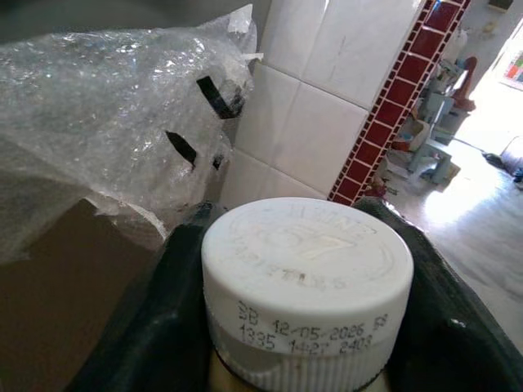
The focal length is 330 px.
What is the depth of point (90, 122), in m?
0.30
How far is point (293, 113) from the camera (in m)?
0.81
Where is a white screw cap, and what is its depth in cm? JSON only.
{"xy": [306, 278], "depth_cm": 5.7}
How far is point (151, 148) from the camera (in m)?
0.34
